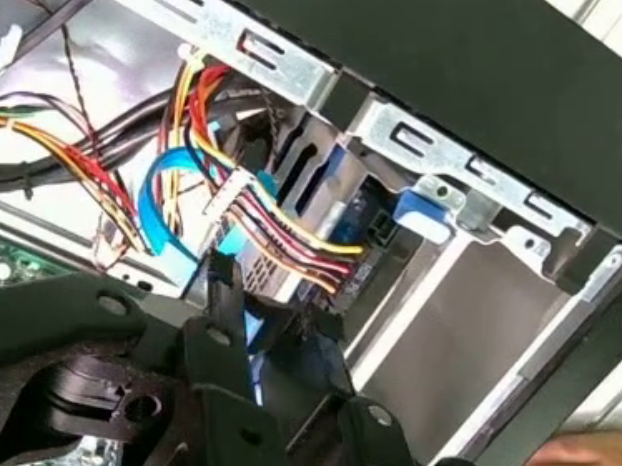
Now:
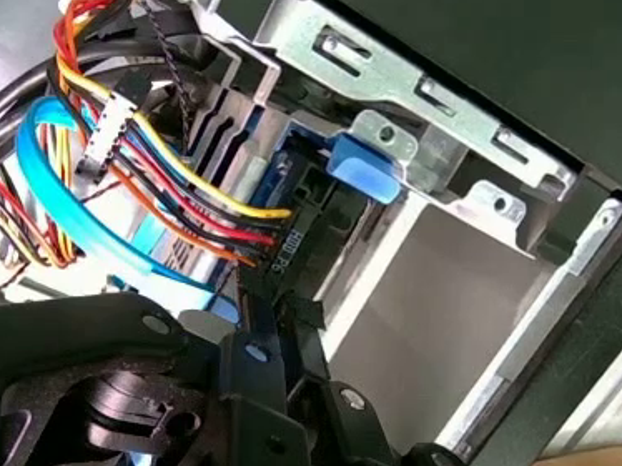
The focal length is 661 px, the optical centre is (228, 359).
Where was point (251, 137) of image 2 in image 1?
[333, 174]
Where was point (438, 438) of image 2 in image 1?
[468, 420]
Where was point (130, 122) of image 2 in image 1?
[248, 186]
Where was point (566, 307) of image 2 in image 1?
[578, 325]
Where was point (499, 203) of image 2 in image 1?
[529, 243]
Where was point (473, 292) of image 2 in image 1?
[509, 297]
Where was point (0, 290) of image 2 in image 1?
[106, 267]
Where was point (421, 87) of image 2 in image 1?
[470, 164]
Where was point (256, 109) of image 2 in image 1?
[337, 146]
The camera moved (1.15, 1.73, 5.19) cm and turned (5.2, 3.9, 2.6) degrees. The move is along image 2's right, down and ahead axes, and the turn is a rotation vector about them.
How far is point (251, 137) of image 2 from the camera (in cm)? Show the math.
In image 1: (333, 174)
Lens distortion: small
With the camera's turn undone = (333, 174) rotated by (-5.2, -3.9, -2.6) degrees = (279, 235)
Parallax in y = 235 - 137 = 98 px
Pixels from centre = 235 - 359 = -124 px
Depth = (focal length * move down - pixels from centre * move ahead) / parallax = (661 * 1.73 - (-124) * 5.19) / 98 = (1143.53 - (-643.56)) / 98 = 1787.09 / 98 = 18.2 cm
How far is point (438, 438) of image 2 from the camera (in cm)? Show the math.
In image 1: (468, 420)
Lens distortion: small
With the camera's turn undone = (468, 420) rotated by (-5.2, -3.9, -2.6) degrees = (425, 469)
Parallax in y = 469 - 438 = 31 px
Pixels from centre = 469 - 359 = 110 px
Depth = (focal length * move down - pixels from centre * move ahead) / parallax = (661 * 1.73 - 110 * 5.19) / 31 = (1143.53 - 570.9) / 31 = 572.63 / 31 = 18.5 cm
